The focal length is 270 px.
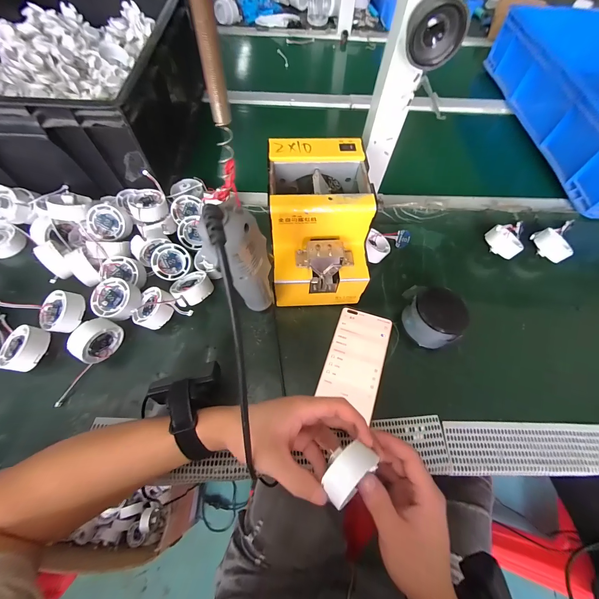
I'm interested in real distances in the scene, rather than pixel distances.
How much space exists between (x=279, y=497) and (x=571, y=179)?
0.77m

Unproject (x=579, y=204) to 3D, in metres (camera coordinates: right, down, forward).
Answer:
(0.519, -0.178, 0.498)

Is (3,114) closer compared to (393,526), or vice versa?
(393,526)

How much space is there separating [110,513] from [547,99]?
145.4cm

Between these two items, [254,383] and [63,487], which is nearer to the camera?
[63,487]

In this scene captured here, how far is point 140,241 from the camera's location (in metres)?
0.40

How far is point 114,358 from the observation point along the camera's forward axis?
37.7cm

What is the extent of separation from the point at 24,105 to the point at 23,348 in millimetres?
308

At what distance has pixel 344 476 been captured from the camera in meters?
0.23

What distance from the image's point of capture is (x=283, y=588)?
0.38 m

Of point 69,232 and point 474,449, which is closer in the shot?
point 474,449

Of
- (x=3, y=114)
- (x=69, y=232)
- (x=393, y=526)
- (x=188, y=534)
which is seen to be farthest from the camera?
(x=188, y=534)

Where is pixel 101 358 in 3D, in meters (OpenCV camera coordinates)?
(-0.261, 0.077, 0.365)

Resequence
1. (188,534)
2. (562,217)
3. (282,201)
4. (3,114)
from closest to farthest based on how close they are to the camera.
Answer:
1. (282,201)
2. (3,114)
3. (562,217)
4. (188,534)

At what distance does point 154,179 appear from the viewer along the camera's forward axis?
17.31 inches

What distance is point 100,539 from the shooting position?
2.506 feet

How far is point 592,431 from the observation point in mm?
349

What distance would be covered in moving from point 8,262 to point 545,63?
3.615 ft

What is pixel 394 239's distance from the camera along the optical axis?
0.46 m

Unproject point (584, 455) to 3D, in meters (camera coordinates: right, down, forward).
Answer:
(0.351, 0.191, 0.336)

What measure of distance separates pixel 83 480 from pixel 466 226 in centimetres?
62.5

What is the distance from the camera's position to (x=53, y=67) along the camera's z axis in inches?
20.11

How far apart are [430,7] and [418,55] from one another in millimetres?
34
